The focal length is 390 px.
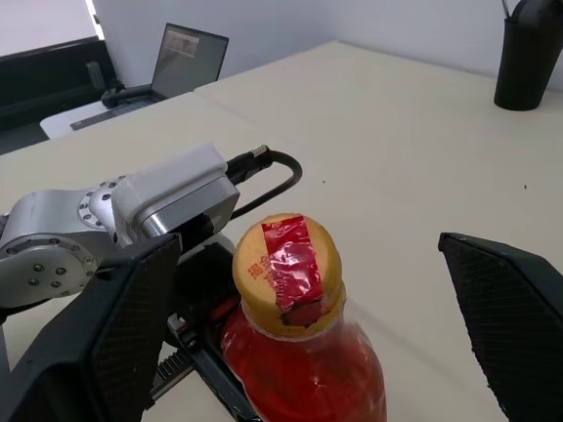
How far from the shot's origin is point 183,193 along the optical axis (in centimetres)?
14.3

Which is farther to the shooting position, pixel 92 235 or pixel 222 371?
pixel 92 235

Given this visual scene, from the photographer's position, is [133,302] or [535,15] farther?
[535,15]

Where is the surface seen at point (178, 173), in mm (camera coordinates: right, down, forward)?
(-39, -14, 145)

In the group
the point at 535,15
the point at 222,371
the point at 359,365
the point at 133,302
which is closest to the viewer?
the point at 133,302

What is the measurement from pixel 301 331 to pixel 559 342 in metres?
0.058

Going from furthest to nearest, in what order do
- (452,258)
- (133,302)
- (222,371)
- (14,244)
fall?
(14,244) > (222,371) > (452,258) > (133,302)

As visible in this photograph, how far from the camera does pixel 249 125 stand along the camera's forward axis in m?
0.604

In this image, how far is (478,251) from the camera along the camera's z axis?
0.088 m

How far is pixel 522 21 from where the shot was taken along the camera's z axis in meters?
0.499

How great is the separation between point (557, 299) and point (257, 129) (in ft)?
1.794

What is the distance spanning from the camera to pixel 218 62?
2.904ft

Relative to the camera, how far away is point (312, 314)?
10.2 centimetres

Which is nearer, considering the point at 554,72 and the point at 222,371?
the point at 222,371

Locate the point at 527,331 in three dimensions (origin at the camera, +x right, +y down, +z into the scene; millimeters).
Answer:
(45, 22, 71)

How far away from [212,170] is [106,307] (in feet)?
0.298

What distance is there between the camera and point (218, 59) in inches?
34.83

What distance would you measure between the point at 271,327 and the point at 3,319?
22.5 centimetres

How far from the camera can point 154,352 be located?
0.270 feet

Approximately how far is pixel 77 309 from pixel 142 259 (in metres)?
0.017

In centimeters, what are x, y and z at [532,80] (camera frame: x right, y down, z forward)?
(34.3, -17.9, 53.1)

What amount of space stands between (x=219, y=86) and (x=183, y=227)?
0.666m

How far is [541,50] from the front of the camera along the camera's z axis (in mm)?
507
